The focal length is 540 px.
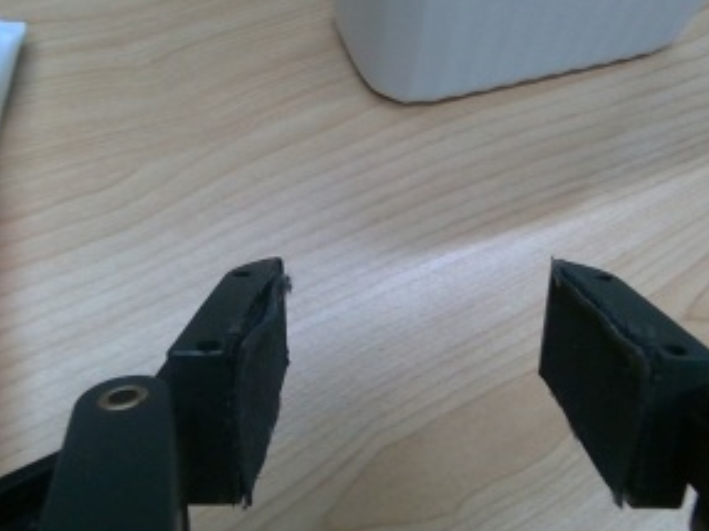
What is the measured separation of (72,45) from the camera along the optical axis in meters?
0.212

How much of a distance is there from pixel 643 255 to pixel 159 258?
0.523 ft

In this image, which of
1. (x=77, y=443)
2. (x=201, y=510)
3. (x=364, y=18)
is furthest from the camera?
(x=364, y=18)

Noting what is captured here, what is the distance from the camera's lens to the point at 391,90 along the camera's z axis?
0.639 feet

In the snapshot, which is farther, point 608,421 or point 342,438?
point 342,438

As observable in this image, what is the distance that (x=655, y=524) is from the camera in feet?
0.457

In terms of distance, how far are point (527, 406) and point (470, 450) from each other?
0.071 feet

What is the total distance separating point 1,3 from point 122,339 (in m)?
0.164

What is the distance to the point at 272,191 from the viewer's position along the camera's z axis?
18.4cm

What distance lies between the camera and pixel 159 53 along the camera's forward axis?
213mm

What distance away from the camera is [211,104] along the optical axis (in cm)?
20.1

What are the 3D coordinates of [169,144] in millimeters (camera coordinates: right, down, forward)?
(-65, -43, 191)

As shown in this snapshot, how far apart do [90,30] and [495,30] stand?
159mm

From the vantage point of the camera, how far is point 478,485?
0.466 ft

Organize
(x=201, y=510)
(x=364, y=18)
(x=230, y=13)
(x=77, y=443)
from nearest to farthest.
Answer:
(x=77, y=443), (x=201, y=510), (x=364, y=18), (x=230, y=13)

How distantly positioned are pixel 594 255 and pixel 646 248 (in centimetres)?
1.9

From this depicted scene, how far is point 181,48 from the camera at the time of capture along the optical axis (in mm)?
215

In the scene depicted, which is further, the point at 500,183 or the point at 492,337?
the point at 500,183

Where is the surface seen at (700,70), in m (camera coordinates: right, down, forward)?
(0.147, -0.083, 0.224)

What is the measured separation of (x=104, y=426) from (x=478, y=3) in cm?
15.6

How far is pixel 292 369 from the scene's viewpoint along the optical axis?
0.155 m

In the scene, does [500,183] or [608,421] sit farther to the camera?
[500,183]

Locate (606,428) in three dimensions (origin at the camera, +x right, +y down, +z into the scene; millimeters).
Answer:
(37, 24, 78)
